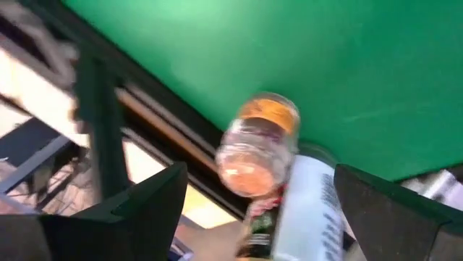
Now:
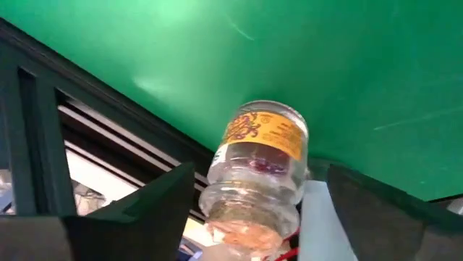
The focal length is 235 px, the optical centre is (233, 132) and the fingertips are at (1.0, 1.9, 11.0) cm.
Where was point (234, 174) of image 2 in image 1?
[245, 134]
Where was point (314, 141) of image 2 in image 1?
[304, 127]
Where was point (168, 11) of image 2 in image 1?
[202, 23]
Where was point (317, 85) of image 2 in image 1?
[307, 83]
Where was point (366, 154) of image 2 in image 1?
[341, 140]
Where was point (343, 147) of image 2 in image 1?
[325, 133]
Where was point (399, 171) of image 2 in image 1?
[366, 156]
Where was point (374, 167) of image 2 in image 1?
[347, 151]
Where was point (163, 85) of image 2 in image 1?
[193, 77]
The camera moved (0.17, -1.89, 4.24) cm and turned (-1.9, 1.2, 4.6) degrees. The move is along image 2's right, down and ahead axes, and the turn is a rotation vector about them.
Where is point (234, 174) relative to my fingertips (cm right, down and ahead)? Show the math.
Same point in image 1: (245, 134)
Lens distortion: small
With the camera's turn undone = (245, 134) rotated by (1.9, -1.2, -4.6) degrees = (240, 125)
Disparity in y = 125 - 174 = -49 px
Pixels from centre = 125 - 132 = -7 px
Depth = (focal length × move down - pixels from centre × move ahead) / disparity = (235 × (-1.89) - (-7) × 4.24) / (-49) = (-444.15 - (-29.68)) / (-49) = -414.47 / (-49) = 8.5 cm
Right of the camera = (x - centre x) × depth / focal length = (234 - 233) × 8.5 / 235 = 0.0 cm
Down from the camera = (y - centre y) × depth / focal length = (174 - 132) × 8.5 / 235 = 1.5 cm
From the fingertips = (right, down, depth) - fingertips = (0.0, 1.5, 8.5) - (1.0, 1.9, 11.0) = (-1.0, -0.4, -2.5) cm
Would closing now pinch that exact spot? maybe
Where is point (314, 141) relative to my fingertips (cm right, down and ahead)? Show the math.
Same point in image 1: (304, 127)
Lens distortion: small
With the camera's turn undone = (304, 127) rotated by (1.9, -1.2, -4.6) degrees = (298, 114)
Disparity in y = 114 - 141 = -27 px
Pixels from centre = 114 - 132 = -18 px
Depth = (focal length × move down - pixels from centre × move ahead) / disparity = (235 × (-1.89) - (-18) × 4.24) / (-27) = (-444.15 - (-76.32)) / (-27) = -367.83 / (-27) = 13.6 cm
Right of the camera = (x - centre x) × depth / focal length = (314 - 233) × 13.6 / 235 = 4.7 cm
Down from the camera = (y - centre y) × depth / focal length = (141 - 132) × 13.6 / 235 = 0.5 cm
From the fingertips = (right, down, depth) - fingertips = (4.7, 0.5, 13.6) - (1.0, 1.9, 11.0) = (3.7, -1.4, 2.6) cm
Would closing now pinch that exact spot? no
